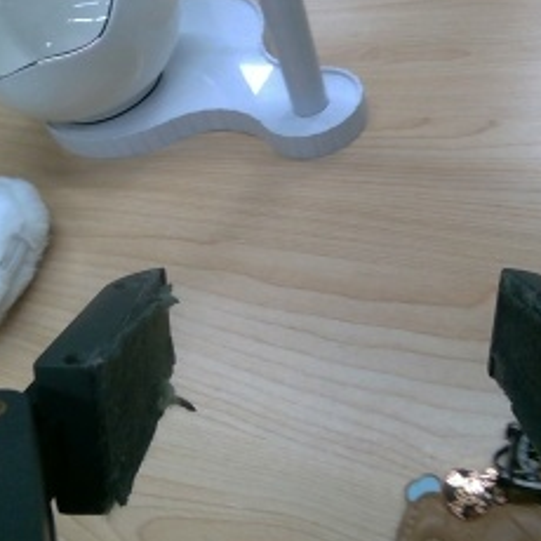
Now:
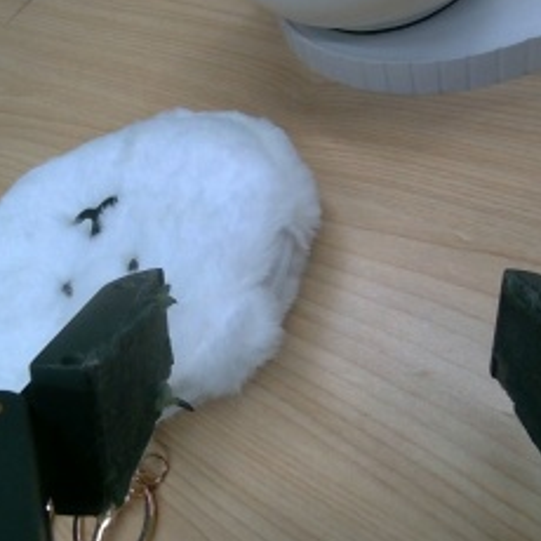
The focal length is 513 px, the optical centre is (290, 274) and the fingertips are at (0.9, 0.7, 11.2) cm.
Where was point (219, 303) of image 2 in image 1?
out of view
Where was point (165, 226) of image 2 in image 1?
out of view
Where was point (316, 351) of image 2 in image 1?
[45, 308]
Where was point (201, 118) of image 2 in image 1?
out of view
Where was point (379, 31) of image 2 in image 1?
[99, 122]
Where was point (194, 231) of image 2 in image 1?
out of view
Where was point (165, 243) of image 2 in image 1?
out of view
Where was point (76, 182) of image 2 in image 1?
out of view
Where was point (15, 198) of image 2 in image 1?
out of view
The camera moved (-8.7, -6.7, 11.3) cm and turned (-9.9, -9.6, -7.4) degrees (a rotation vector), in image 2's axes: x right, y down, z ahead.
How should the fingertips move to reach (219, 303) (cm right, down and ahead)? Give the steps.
In image 1: out of view, so can't triangulate
Depth by eye ≈ 14.3 cm
Right of the camera = (x - centre x) × depth / focal length = (219 - 290) × 14.3 / 513 = -2.0 cm
Down from the camera = (y - centre y) × depth / focal length = (303 - 274) × 14.3 / 513 = 0.8 cm
Offset = (right, down, depth) - fingertips = (-2.0, 0.8, 14.3) - (0.9, 0.7, 11.2) = (-2.9, 0.1, 3.1) cm
Between the fingers? no
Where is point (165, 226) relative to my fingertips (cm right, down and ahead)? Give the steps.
In image 1: out of view, so can't triangulate
Depth by eye ≈ 16.8 cm
Right of the camera = (x - centre x) × depth / focal length = (165 - 290) × 16.8 / 513 = -4.1 cm
Down from the camera = (y - centre y) × depth / focal length = (226 - 274) × 16.8 / 513 = -1.6 cm
Offset = (right, down, depth) - fingertips = (-4.1, -1.6, 16.8) - (0.9, 0.7, 11.2) = (-5.0, -2.3, 5.6) cm
Between the fingers? no
